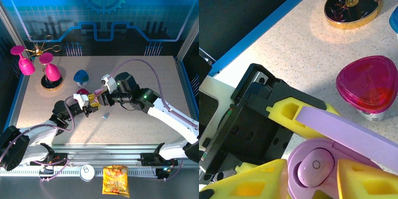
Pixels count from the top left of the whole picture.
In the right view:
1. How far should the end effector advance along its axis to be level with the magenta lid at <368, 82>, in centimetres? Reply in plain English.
Ignoring sideways offset, the magenta lid at <368, 82> is ahead of the fingertips along the approach axis by 20.9 centimetres.
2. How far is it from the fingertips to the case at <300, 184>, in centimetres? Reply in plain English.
The distance from the fingertips to the case at <300, 184> is 1.6 centimetres.
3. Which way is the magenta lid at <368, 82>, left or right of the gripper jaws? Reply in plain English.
To line up with the magenta lid at <368, 82>, the gripper must shift right.
